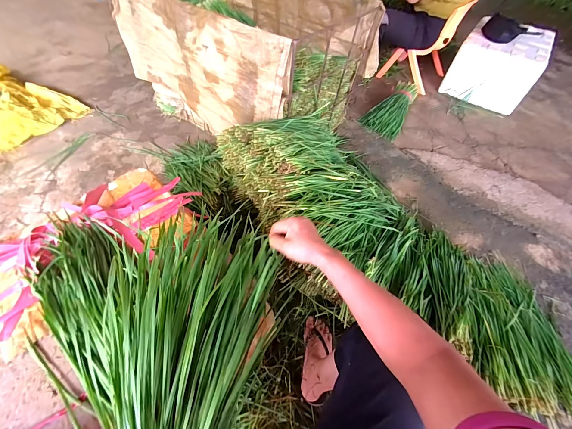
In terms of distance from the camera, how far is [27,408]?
0.441 m

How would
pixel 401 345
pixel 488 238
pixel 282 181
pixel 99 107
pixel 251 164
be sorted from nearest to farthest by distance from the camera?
pixel 401 345, pixel 282 181, pixel 251 164, pixel 488 238, pixel 99 107

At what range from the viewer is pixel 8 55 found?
5.428 feet

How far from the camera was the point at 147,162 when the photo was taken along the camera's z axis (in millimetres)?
1200

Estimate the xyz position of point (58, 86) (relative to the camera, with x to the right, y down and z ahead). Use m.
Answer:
(-1.313, -0.739, 1.513)

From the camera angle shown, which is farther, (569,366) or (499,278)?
(499,278)

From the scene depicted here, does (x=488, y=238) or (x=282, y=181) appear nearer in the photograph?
(x=282, y=181)

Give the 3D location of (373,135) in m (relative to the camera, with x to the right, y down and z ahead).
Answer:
(0.471, -0.425, 1.410)

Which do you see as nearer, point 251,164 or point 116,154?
point 251,164

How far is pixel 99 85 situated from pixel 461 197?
2.043m

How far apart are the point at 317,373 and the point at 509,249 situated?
3.143 ft

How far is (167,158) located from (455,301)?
1.240 meters

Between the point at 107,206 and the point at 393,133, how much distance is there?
4.492 feet

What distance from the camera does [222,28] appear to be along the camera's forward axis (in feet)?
2.608

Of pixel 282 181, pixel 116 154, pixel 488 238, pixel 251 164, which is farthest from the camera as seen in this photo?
pixel 116 154

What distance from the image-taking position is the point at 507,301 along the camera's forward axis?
87.4 cm

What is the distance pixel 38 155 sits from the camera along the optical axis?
1.209 m

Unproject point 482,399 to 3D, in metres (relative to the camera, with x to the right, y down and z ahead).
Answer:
(0.193, 0.182, 0.258)

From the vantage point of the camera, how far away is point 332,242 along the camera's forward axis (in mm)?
739

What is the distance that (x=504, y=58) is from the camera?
4.144ft

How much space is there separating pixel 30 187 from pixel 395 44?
210.4cm

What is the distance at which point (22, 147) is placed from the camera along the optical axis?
48.16 inches

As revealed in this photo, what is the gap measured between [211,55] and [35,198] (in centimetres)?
93.5
